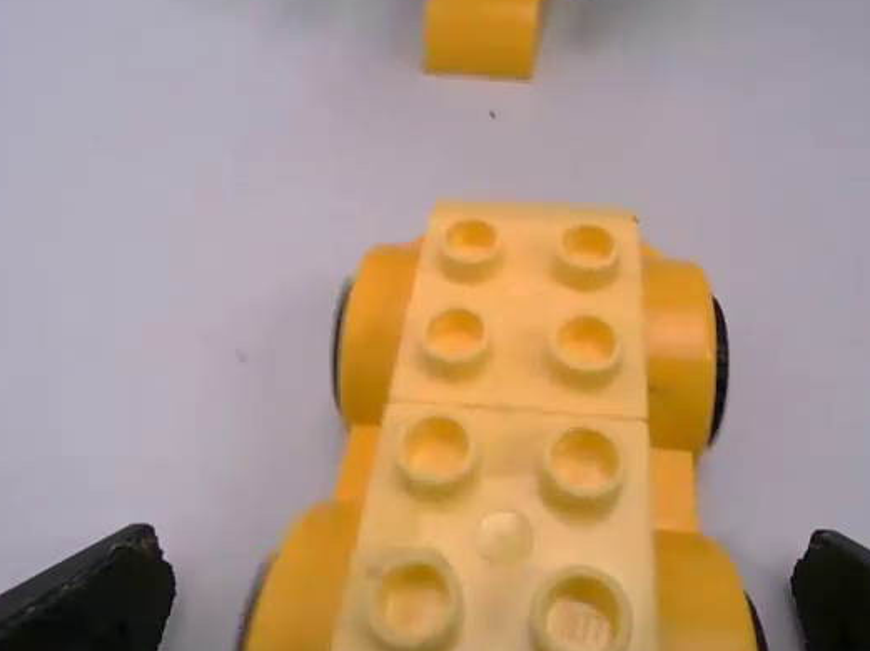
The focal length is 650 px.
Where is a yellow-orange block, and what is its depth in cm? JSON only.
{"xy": [523, 314], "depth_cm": 8.9}
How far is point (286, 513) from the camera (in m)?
0.114
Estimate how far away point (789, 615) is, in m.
0.102
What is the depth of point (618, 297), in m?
0.090
